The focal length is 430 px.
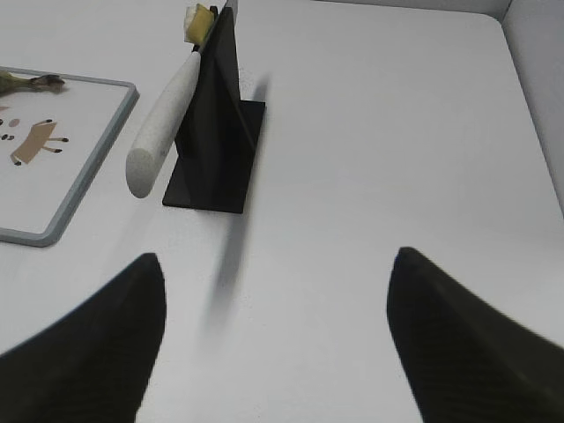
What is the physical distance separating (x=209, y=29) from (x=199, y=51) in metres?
0.035

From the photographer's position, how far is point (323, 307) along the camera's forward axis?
382 millimetres

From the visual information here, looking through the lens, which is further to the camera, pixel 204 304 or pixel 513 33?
pixel 513 33

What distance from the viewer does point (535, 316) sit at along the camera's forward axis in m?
0.383

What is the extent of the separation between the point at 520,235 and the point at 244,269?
0.274 m

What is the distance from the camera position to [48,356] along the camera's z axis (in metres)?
0.072

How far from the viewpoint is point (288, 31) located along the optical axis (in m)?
0.626

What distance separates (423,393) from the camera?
98 mm

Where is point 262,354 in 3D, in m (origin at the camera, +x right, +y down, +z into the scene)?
(-0.017, 0.131, 0.357)

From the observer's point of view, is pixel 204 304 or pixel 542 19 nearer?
pixel 204 304

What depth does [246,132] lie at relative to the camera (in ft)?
1.527

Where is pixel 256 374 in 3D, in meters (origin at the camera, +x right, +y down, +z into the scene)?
(-0.022, 0.144, 0.347)

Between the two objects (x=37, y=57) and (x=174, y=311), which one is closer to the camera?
(x=174, y=311)

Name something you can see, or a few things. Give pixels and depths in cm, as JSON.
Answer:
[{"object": "handle", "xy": [162, 118], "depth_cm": 29.3}]

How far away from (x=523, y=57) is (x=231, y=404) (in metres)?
0.573

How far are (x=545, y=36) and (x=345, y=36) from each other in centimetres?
25.4

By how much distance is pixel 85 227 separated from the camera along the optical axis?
1.387ft

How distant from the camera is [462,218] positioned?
443 mm
